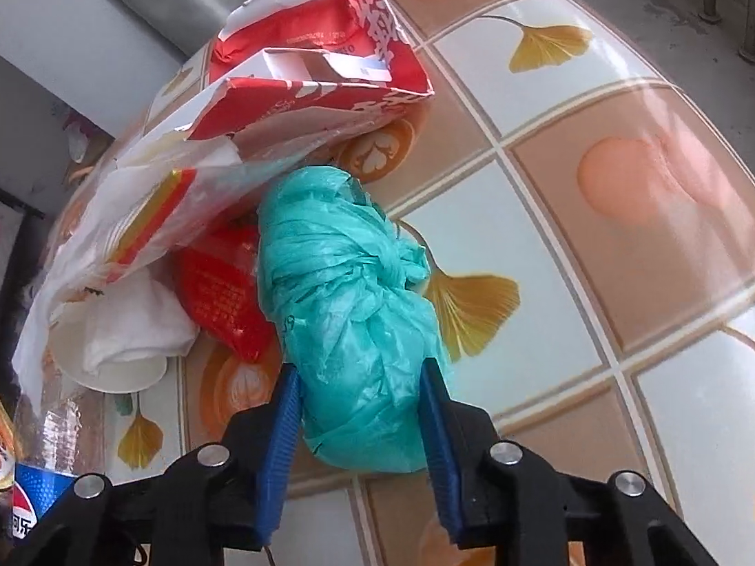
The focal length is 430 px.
- the red foil packet at x=216, y=292 distance from the green bag at x=354, y=313: 10.2 centimeters
- the green bag width across: 4.6 centimeters
- the green bag tip-to-tip length: 9.4 centimeters
- the red foil packet camera depth: 19.0 centimeters
- estimated depth of the green bag: 11.0 centimeters
